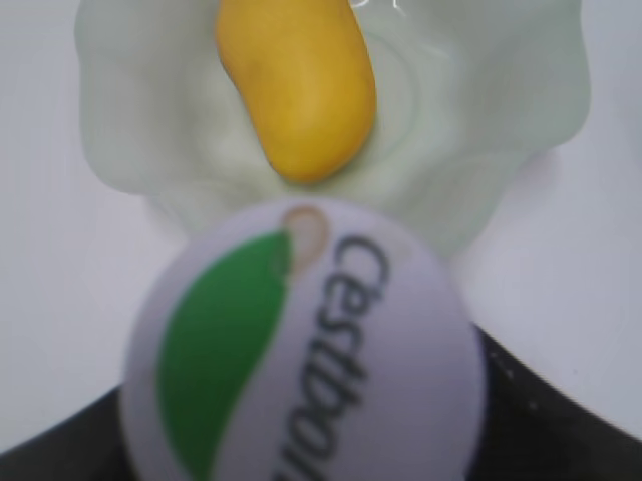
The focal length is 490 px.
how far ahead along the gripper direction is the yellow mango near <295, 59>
The gripper's remaining advance to be level with the yellow mango near <295, 59> is 4in.

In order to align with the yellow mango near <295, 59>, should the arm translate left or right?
Relative to my fingers, the yellow mango near <295, 59> is on my left.

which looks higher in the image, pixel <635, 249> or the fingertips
In the image, pixel <635, 249> appears higher than the fingertips.

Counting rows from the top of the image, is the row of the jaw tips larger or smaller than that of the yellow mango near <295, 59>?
The row number is larger for the jaw tips.

